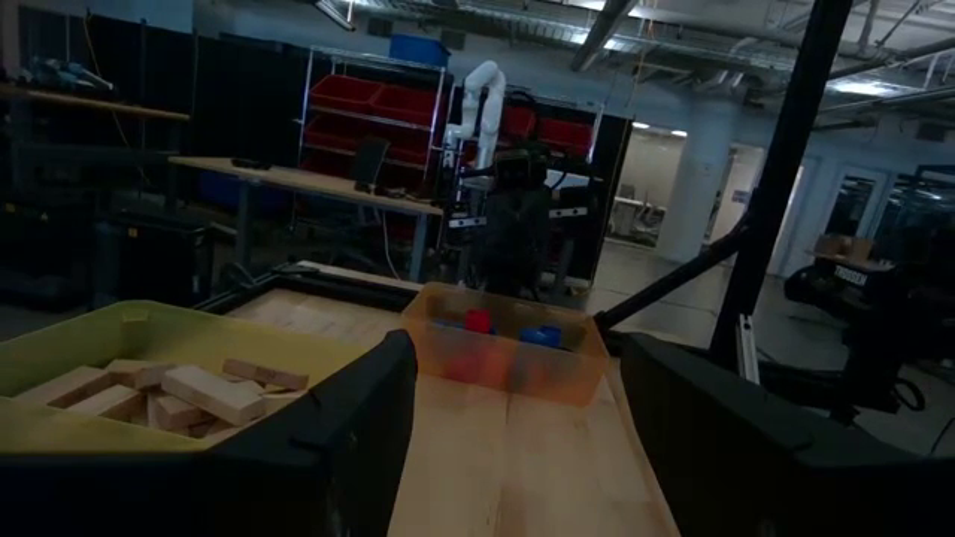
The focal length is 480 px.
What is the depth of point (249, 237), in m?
3.32
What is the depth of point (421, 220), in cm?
308.0
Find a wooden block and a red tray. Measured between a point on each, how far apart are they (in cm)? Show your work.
Wooden block: pixel (227, 400), depth ≈ 35.8 cm
Red tray: pixel (346, 94), depth ≈ 402.7 cm
Gap across the image ≈ 184.1 cm
Depth gap = 402.7 − 35.8 = 366.9 cm
Total distance = √(gap across the image² + depth gap²) = √(184.1² + 366.9²) = 410.5 cm
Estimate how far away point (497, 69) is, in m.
2.64
